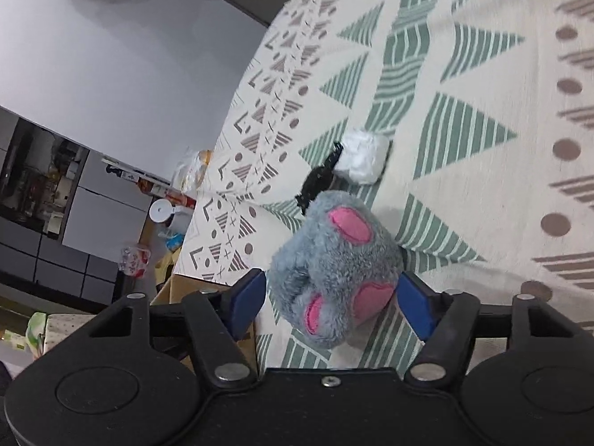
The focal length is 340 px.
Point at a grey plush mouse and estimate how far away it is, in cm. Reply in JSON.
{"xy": [335, 268], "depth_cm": 17.8}
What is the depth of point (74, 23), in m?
0.935
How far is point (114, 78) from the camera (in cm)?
111.3
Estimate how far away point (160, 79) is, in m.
1.244
